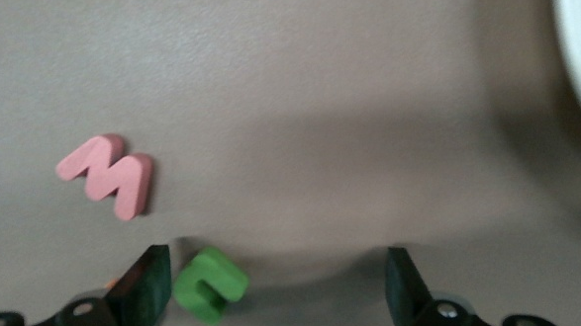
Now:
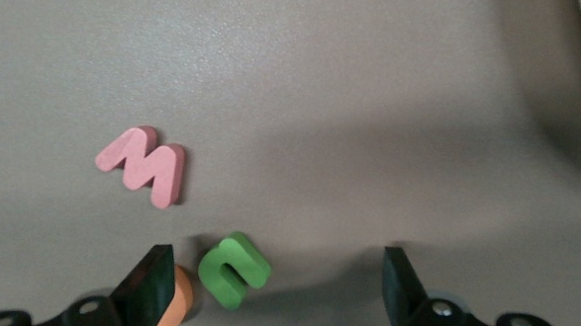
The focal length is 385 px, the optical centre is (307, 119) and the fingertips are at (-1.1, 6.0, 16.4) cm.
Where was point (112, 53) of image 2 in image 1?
[76, 56]
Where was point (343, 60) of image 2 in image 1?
[318, 74]
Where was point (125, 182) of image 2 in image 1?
[87, 192]
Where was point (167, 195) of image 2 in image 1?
[132, 206]
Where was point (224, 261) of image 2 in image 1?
[198, 278]
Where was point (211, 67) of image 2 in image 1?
[181, 76]
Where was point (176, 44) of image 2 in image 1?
[145, 50]
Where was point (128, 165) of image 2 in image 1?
[90, 175]
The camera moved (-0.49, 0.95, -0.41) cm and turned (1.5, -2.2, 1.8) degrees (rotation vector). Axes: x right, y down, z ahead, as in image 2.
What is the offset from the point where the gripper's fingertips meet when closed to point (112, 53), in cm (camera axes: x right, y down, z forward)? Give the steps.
Same point in image 1: (76, 56)
Lens distortion: small
With the camera's turn undone = (76, 56) rotated by (-1.5, 2.2, -1.8) degrees = (95, 74)
Parallax in y = 74 - 53 = 21 px
Pixels from centre = 74 - 119 = -45 px
Depth = (focal length * move down - pixels from centre * move ahead) / parallax = (385 * 0.95 - (-45) * (-0.41)) / 21 = (365.75 - 18.45) / 21 = 347.3 / 21 = 16.5 cm
Right of the camera = (x - centre x) * depth / focal length = (112 - 307) * 16.5 / 385 = -8.4 cm
Down from the camera = (y - centre y) * depth / focal length = (53 - 119) * 16.5 / 385 = -2.8 cm
From the fingertips = (right, down, depth) - fingertips = (-8.4, -2.8, 16.5) - (-1.1, 6.0, 16.4) = (-7.3, -8.8, 0.1) cm
Between the fingers? no
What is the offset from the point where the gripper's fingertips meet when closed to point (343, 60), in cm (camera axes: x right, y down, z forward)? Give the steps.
Same point in image 1: (318, 74)
Lens distortion: small
With the camera's turn undone = (318, 74) rotated by (-1.5, 2.2, -1.8) degrees = (332, 84)
Parallax in y = 84 - 60 = 24 px
Pixels from centre = 84 - 119 = -35 px
Depth = (focal length * move down - pixels from centre * move ahead) / parallax = (385 * 0.95 - (-35) * (-0.41)) / 24 = (365.75 - 14.35) / 24 = 351.4 / 24 = 14.6 cm
Right of the camera = (x - centre x) * depth / focal length = (343 - 307) * 14.6 / 385 = 1.4 cm
Down from the camera = (y - centre y) * depth / focal length = (60 - 119) * 14.6 / 385 = -2.2 cm
From the fingertips = (right, down, depth) - fingertips = (1.4, -2.2, 14.6) - (-1.1, 6.0, 16.4) = (2.5, -8.2, -1.8) cm
Between the fingers? no
